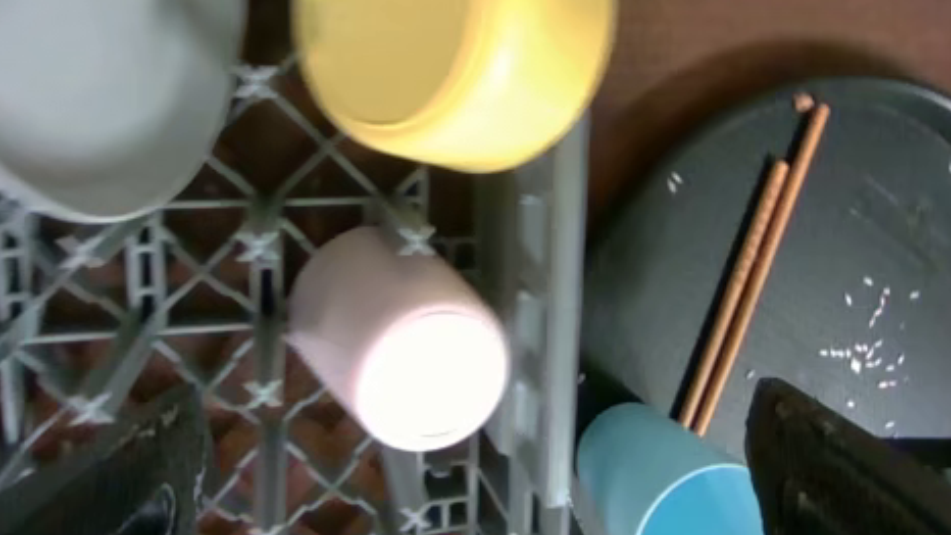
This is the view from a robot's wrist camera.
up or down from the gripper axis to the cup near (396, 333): Down.
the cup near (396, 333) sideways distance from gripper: Left: 1.1 inches.
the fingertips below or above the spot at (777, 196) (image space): Below.
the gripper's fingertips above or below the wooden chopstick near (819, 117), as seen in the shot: Below.
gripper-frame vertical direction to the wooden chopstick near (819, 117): Down.
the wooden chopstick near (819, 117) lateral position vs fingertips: Right: 7.5 inches.
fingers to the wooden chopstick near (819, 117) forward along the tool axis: 11.0 inches.
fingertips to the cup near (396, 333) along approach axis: 4.1 inches.
